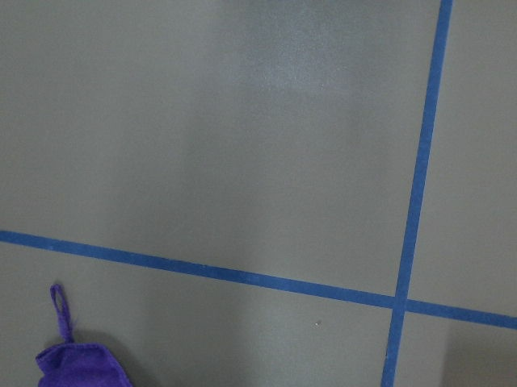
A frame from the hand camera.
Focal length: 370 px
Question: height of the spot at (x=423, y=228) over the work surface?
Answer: Its height is 0.0 inches.

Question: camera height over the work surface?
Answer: It's 12.2 inches up.

